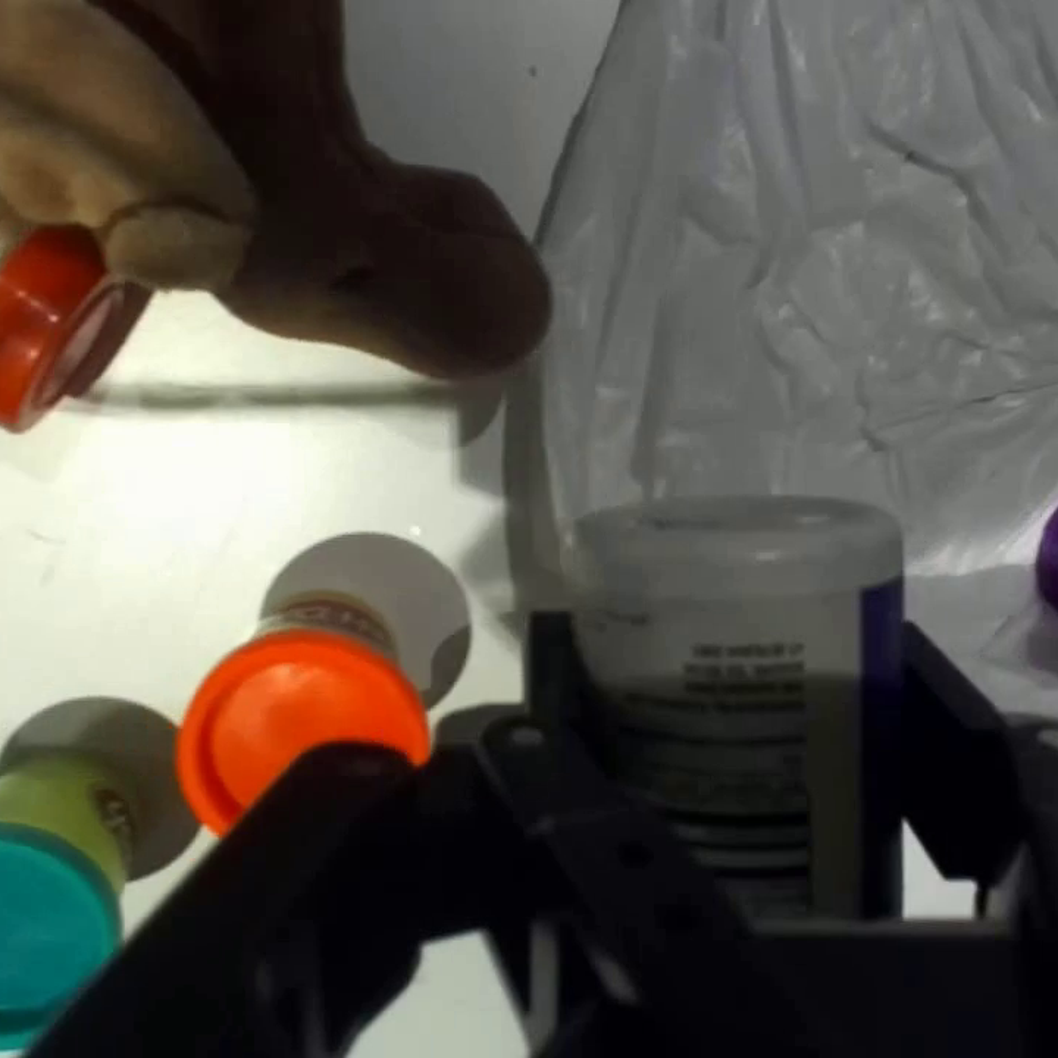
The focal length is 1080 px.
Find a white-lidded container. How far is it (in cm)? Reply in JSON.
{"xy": [736, 592], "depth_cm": 13.0}
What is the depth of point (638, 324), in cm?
22.8
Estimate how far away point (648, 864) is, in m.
0.095
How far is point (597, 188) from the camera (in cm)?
22.2
